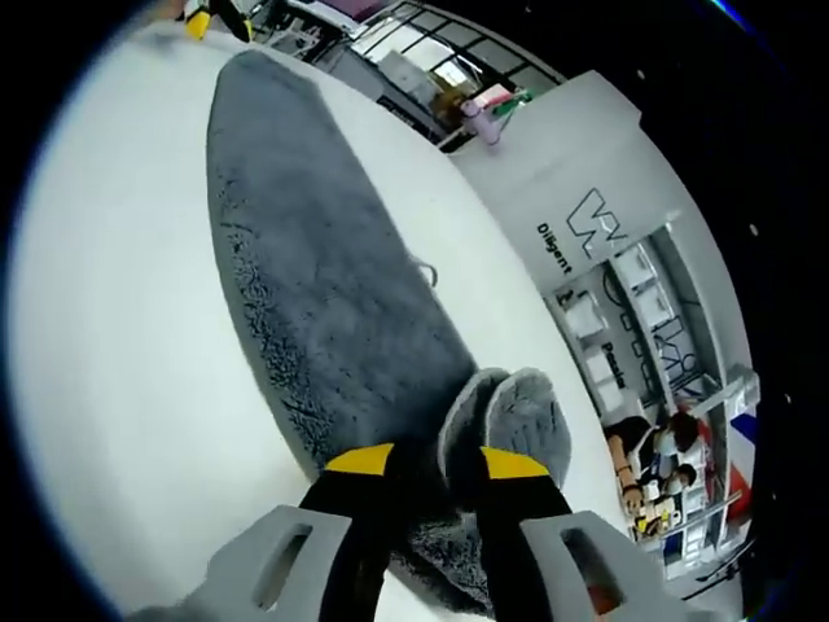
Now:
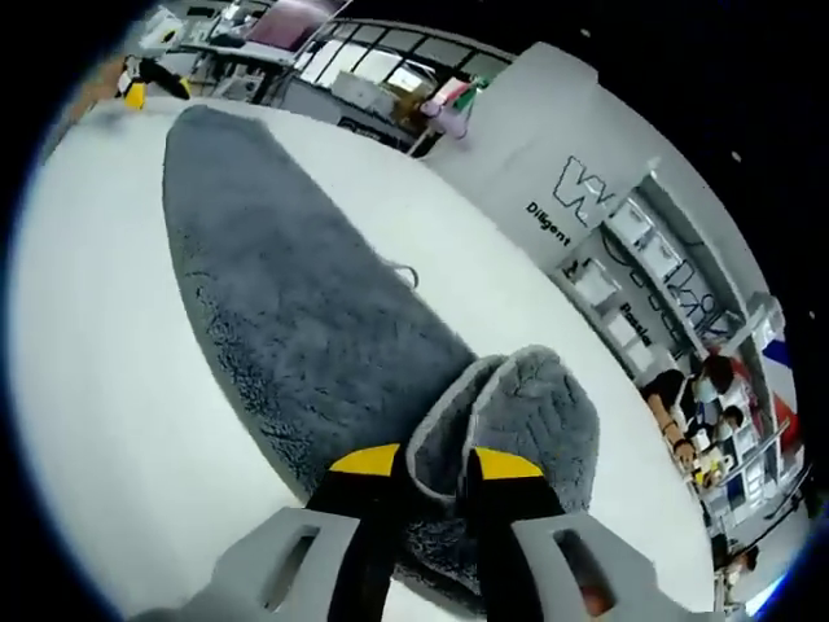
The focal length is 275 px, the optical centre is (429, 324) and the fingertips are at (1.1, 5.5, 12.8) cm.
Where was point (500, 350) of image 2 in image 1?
[500, 366]
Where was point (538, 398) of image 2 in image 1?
[526, 417]
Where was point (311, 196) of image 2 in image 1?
[353, 173]
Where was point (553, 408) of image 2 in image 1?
[536, 430]
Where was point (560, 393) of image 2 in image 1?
[544, 417]
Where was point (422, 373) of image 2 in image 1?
[433, 373]
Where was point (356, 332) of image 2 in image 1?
[381, 322]
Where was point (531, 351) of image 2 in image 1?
[530, 373]
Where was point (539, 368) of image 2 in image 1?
[534, 391]
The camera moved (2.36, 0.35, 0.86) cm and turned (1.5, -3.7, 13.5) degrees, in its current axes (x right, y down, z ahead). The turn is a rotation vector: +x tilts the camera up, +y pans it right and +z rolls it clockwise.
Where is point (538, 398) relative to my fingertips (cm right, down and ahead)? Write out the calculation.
In image 1: (526, 417)
Lens distortion: too large to triangulate
Estimated depth ≈ 17.6 cm
Right of the camera ≈ 7.5 cm
Down from the camera ≈ 5.2 cm
From the fingertips = (right, down, depth) − fingertips = (7.5, 5.2, 17.6) − (1.1, 5.5, 12.8) = (6.4, -0.3, 4.8) cm
Would the fingertips close on that exact spot? no
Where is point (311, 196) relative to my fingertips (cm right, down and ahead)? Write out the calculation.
In image 1: (353, 173)
Lens distortion: too large to triangulate
Estimated depth ≈ 23.3 cm
Right of the camera ≈ -11.7 cm
Down from the camera ≈ -12.7 cm
From the fingertips = (right, down, depth) − fingertips = (-11.7, -12.7, 23.3) − (1.1, 5.5, 12.8) = (-12.8, -18.2, 10.5) cm
Would the fingertips close on that exact spot? no
